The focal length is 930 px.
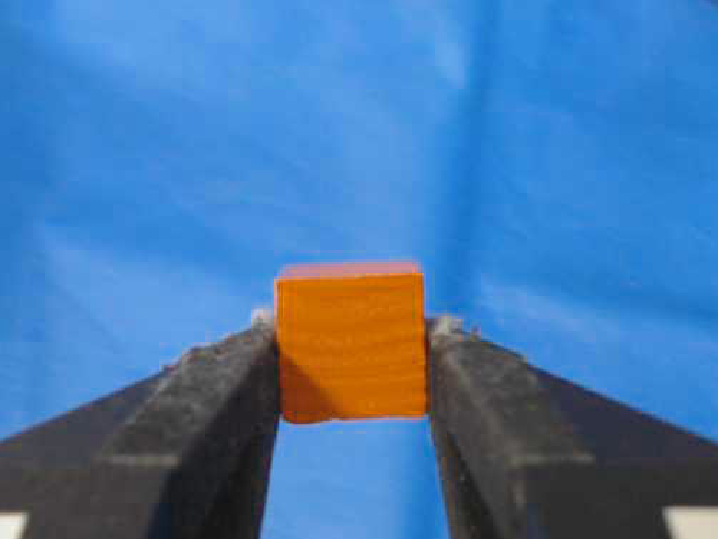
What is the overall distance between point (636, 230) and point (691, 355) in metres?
0.054

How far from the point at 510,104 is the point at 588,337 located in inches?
3.85

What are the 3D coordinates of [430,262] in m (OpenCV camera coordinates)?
(0.029, -0.003, 0.375)

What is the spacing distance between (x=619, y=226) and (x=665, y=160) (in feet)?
0.104

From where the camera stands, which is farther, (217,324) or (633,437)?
(217,324)

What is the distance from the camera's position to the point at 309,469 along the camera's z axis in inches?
14.83

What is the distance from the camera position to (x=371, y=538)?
37.5 cm

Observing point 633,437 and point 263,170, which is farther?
point 263,170

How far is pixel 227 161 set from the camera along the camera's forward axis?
0.380 metres

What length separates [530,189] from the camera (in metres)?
0.374

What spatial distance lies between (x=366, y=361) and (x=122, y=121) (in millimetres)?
257

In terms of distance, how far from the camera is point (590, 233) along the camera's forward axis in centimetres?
37.3

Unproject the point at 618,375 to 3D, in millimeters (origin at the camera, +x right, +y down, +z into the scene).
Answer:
(104, 43, 372)

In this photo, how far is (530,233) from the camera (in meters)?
0.374

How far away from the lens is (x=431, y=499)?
0.375m

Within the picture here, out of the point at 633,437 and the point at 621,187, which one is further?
the point at 621,187

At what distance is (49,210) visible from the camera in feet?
1.249

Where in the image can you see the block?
(349, 341)
